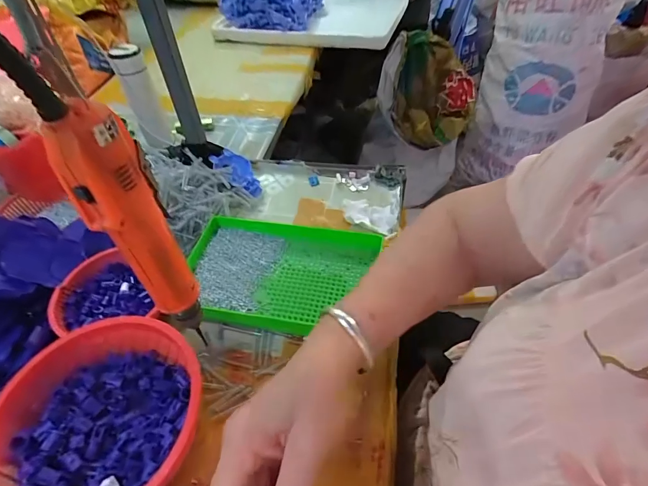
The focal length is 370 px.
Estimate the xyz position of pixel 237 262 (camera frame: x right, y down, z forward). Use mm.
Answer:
(-115, 25, 497)

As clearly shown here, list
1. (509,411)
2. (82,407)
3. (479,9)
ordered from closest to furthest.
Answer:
(509,411)
(82,407)
(479,9)

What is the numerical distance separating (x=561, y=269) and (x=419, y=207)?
4.394ft

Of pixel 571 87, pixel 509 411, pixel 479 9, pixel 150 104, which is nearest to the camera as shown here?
pixel 509 411

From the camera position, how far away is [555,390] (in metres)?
0.217

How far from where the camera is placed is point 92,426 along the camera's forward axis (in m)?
0.347

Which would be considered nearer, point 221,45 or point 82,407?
point 82,407

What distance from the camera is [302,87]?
1.070 m

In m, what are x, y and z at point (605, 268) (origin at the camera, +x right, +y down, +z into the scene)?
(0.163, 0.015, 0.218)

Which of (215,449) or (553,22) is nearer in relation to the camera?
(215,449)

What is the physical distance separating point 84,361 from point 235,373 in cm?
15.4

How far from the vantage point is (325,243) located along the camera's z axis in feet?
1.675

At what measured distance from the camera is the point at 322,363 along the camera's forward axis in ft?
0.876

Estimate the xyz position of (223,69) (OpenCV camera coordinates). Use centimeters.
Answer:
(-34.5, -59.3, 127.7)

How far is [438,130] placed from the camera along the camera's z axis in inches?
49.85

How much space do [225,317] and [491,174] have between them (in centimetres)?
135.1

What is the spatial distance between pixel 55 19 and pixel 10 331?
868mm

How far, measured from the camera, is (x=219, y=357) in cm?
42.7

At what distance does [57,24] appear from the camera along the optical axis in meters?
0.920

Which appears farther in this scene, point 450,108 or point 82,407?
point 450,108

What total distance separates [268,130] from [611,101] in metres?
1.415

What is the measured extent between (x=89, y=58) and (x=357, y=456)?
1.086 m

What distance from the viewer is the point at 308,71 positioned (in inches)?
40.17
